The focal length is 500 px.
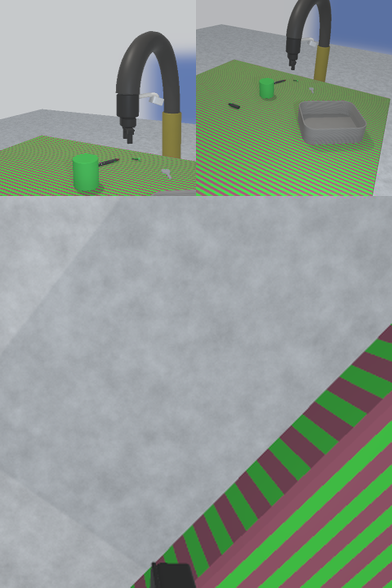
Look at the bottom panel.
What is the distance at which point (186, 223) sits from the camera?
3.435ft

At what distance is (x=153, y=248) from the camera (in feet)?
3.431

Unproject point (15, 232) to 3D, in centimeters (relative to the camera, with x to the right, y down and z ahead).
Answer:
(-36.3, -32.0, 97.5)

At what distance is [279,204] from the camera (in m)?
1.079

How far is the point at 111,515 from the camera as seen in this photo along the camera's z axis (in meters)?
1.194

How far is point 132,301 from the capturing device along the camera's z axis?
1.065 m

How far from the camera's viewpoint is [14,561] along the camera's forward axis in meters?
1.173

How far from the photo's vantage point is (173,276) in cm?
107.0

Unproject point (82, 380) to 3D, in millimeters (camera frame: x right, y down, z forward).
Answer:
(-255, -26, 1086)

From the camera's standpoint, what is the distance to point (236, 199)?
105.7 centimetres

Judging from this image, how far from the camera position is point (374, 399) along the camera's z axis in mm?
157

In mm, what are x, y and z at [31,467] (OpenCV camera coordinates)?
(-388, 177, 1115)
